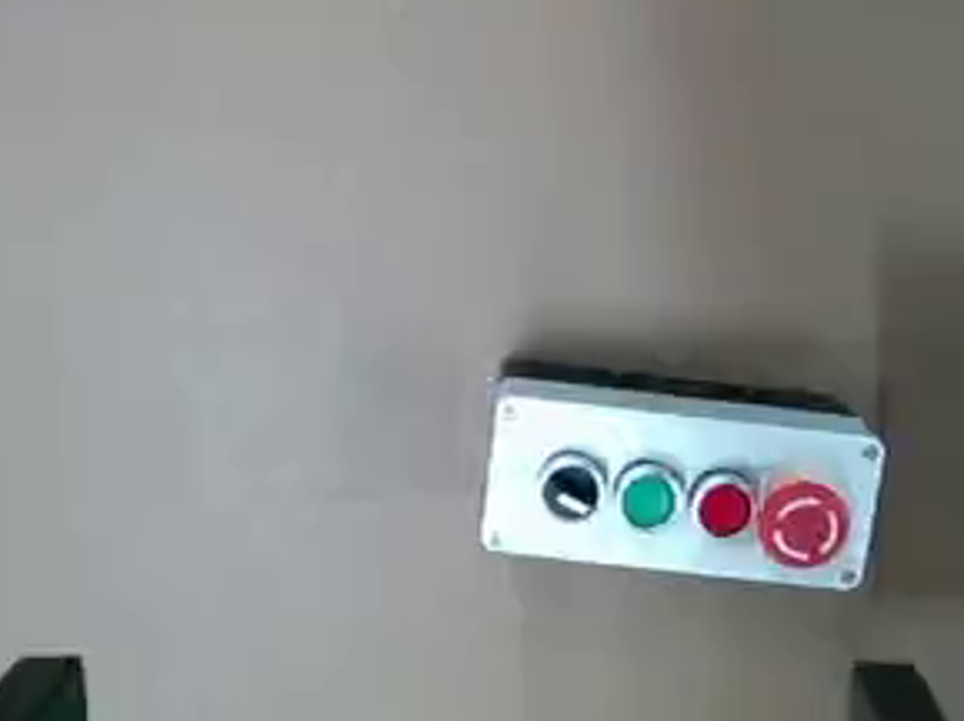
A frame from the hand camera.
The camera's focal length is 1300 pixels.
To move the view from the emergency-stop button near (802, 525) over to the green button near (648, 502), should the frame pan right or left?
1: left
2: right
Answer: 1
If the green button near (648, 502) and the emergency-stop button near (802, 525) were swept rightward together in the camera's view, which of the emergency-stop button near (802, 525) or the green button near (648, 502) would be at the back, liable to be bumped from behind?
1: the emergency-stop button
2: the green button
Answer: 2
